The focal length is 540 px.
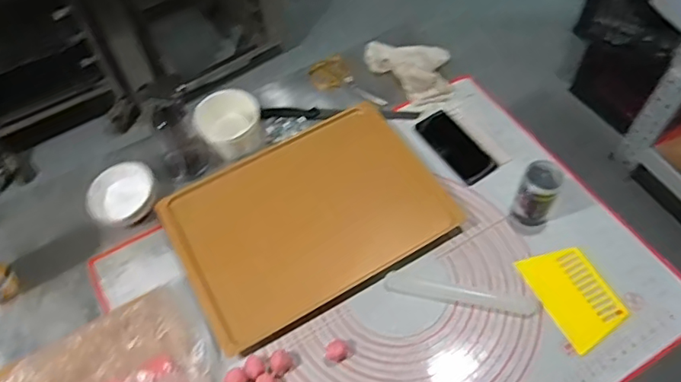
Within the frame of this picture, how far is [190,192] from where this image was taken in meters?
0.946

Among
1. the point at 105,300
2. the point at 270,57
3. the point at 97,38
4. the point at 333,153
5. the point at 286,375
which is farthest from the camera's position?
the point at 270,57

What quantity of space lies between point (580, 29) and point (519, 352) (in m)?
1.477

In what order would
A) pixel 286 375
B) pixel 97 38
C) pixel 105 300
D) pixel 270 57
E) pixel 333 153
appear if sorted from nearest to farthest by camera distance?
1. pixel 286 375
2. pixel 105 300
3. pixel 333 153
4. pixel 97 38
5. pixel 270 57

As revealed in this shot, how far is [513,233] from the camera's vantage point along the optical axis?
2.919 feet

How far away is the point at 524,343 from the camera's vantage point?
0.790 metres

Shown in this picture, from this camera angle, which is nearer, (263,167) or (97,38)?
(263,167)

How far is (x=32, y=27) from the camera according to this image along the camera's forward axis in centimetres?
171.8

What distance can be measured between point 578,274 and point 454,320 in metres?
0.211

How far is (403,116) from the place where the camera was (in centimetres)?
103.2

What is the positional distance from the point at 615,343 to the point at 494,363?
17.9 centimetres

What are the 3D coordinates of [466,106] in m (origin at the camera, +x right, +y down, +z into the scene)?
(0.243, -0.162, 1.041)

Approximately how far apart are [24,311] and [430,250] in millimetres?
660

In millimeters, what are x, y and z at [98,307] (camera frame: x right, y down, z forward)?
(-386, 185, 862)

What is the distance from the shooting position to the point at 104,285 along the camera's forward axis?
2.884 ft

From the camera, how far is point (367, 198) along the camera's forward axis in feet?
3.065

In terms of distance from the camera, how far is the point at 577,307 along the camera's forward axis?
2.666 feet

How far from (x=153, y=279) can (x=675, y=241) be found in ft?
5.517

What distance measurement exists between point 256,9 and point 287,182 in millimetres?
1280

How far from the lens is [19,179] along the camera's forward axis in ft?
6.739

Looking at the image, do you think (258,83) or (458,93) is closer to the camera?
(458,93)

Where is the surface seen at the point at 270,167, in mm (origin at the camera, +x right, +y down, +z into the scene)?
(-128, -44, 982)

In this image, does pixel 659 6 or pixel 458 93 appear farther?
pixel 659 6
